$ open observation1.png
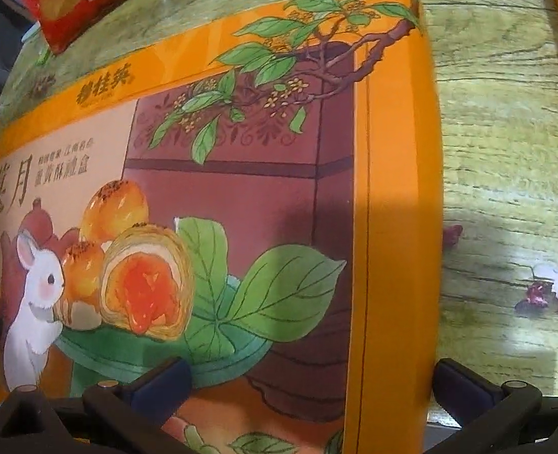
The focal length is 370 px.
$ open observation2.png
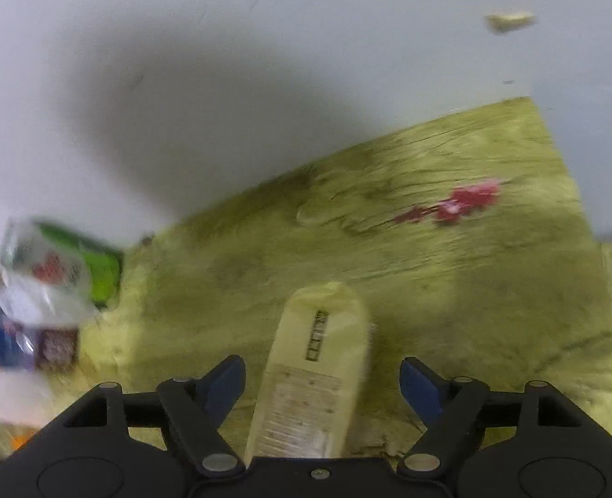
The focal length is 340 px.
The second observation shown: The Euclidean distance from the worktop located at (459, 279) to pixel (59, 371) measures 53 cm.
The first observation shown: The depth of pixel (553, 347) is 13 cm.
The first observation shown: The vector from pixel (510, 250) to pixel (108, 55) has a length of 37 cm.
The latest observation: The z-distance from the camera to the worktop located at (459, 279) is 18 cm.
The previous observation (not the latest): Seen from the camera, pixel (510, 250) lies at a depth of 15 cm.
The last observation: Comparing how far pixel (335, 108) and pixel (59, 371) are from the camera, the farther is pixel (59, 371).
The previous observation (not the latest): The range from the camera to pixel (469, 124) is 17 cm.
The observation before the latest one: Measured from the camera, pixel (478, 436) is 6 cm away.
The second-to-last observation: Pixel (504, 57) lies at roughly 17 cm from the camera.
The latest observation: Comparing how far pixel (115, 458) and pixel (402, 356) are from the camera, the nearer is pixel (115, 458).
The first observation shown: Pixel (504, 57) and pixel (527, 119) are 4 cm apart.
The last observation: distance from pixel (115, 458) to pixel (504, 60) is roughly 26 cm
